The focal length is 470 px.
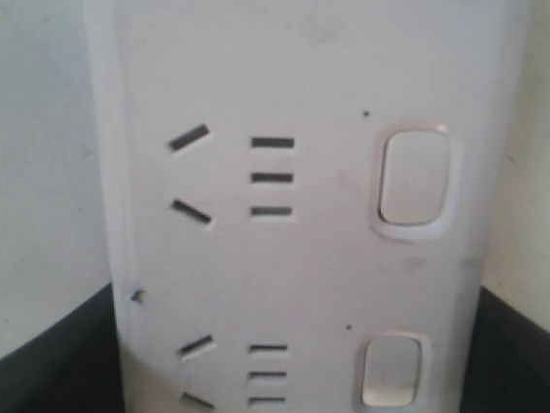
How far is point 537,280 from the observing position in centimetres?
12.6

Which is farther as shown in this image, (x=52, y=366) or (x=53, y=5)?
(x=53, y=5)

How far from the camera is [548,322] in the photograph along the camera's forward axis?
0.430 ft

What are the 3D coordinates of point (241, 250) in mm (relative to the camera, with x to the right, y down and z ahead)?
(-5, 7, 76)

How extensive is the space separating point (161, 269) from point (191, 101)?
0.03m

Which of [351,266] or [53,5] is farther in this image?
[53,5]

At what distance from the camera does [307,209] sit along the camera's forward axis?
0.07m

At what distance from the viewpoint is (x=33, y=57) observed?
4.10 inches

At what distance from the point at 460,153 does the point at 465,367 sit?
0.140 ft

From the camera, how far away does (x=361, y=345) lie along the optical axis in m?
0.08

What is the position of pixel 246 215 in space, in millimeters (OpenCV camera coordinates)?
(-4, 1, 74)

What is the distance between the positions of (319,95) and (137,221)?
3.4 cm

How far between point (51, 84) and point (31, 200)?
2.9 cm

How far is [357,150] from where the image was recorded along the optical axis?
70mm

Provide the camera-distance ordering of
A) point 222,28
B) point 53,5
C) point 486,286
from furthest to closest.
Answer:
point 486,286 > point 53,5 > point 222,28

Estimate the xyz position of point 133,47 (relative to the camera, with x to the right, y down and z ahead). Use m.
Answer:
(-0.019, -0.022, 0.065)

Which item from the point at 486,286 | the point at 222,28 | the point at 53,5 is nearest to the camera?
the point at 222,28

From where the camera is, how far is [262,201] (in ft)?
0.24

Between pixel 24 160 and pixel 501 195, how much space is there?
0.12 m

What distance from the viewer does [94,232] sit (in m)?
0.12

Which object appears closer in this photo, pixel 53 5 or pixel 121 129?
pixel 121 129

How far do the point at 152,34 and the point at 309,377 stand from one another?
0.06 metres

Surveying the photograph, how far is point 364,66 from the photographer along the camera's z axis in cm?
6.5
